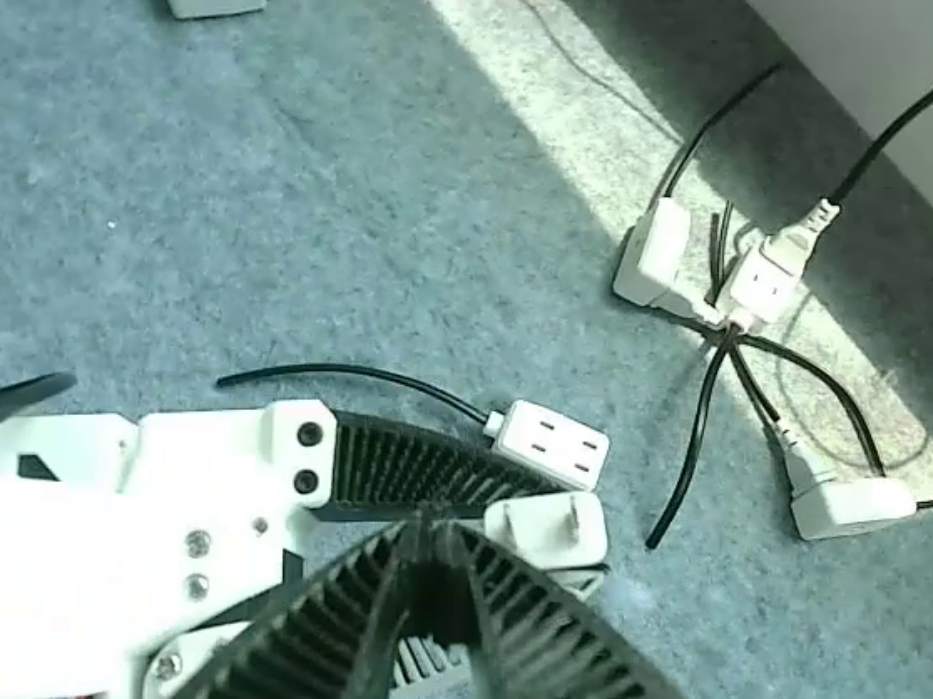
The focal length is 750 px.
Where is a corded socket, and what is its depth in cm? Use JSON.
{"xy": [554, 442], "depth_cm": 33.5}
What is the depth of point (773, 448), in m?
0.387
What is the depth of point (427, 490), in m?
0.181
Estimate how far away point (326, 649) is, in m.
0.096
